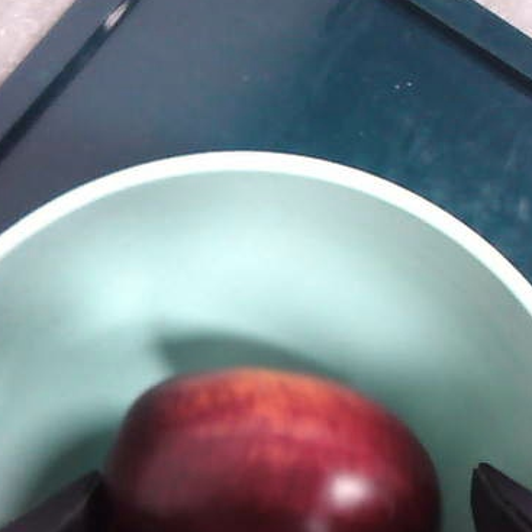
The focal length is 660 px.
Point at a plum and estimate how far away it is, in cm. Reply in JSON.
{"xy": [267, 531], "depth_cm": 9.9}
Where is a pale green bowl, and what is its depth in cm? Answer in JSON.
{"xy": [252, 241], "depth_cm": 13.2}
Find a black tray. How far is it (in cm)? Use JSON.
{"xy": [397, 81], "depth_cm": 18.4}
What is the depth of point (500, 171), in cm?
18.1
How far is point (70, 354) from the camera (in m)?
0.13
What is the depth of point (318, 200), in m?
0.12
